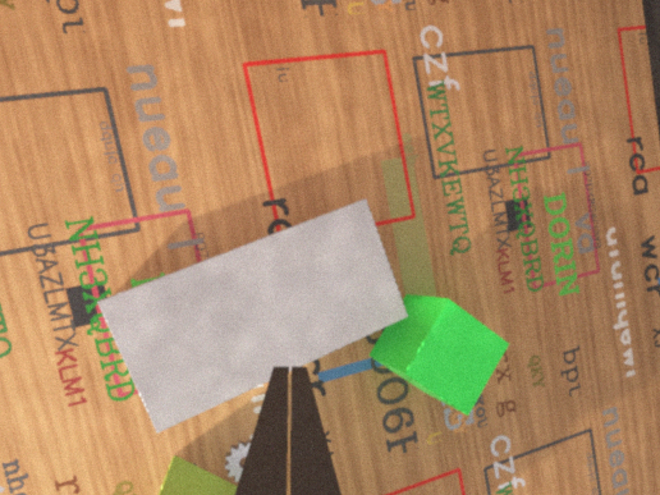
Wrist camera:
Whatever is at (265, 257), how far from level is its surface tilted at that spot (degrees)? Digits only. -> 0
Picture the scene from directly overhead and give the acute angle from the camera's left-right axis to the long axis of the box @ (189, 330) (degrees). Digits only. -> 22
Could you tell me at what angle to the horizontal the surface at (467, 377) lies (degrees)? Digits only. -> 0
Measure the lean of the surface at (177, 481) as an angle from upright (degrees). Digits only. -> 23
